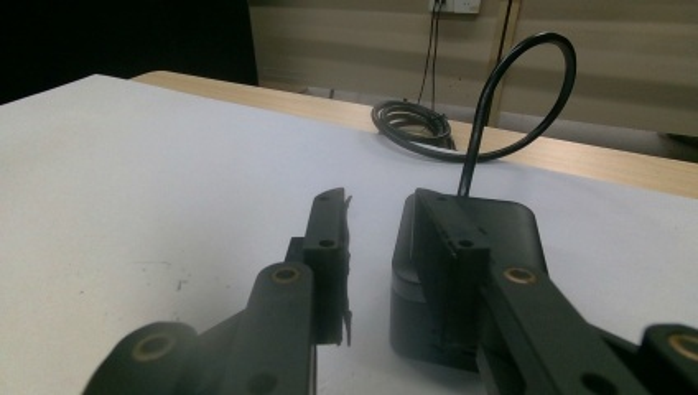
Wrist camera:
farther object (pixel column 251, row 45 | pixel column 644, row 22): pixel column 251, row 45
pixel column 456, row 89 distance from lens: 137.7 cm
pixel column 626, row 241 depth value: 22.5 cm
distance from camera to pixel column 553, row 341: 5.3 cm
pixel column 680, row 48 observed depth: 103.6 cm
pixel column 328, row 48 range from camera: 151.0 cm
